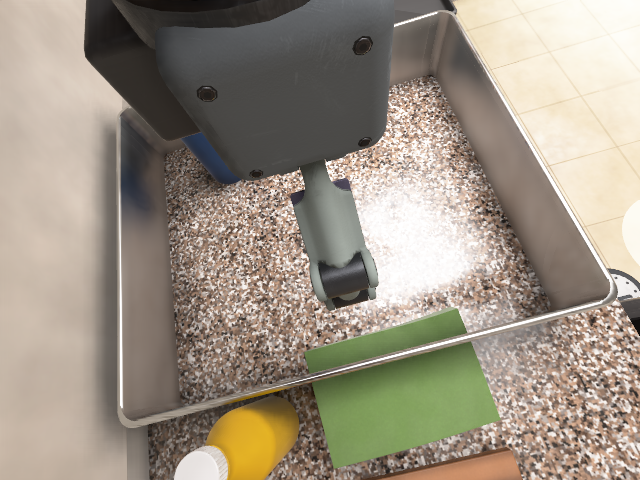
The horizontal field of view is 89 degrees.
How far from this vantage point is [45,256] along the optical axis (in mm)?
331

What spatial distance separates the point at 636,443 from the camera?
35.6cm

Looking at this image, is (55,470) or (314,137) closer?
(314,137)

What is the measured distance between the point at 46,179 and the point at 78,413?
249 mm

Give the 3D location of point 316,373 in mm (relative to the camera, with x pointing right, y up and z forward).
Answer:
(-4, -134, 325)

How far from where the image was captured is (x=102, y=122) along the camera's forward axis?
487 millimetres

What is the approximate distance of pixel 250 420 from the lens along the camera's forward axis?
29.9 cm

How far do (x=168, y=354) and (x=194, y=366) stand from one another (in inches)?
1.53

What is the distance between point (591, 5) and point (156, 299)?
2.45 meters

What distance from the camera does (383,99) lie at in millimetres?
85

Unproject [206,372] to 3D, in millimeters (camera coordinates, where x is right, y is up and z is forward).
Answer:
(-156, -183, 447)

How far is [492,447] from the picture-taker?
373mm

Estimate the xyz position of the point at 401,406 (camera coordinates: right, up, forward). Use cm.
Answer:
(8.7, -17.7, 34.5)

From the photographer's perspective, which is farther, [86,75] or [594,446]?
[86,75]

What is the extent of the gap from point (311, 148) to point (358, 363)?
0.28 m

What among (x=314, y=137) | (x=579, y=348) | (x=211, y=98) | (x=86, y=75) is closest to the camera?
(x=211, y=98)

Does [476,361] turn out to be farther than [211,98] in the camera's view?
Yes

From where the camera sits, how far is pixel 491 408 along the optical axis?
0.34m

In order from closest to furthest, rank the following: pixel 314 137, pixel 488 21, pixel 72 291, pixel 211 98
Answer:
pixel 211 98 → pixel 314 137 → pixel 72 291 → pixel 488 21

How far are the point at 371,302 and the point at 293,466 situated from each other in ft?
0.73

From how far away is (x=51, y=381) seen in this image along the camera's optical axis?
0.989 feet

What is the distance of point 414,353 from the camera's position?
1.042 ft

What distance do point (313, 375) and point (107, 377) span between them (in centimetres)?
23.8
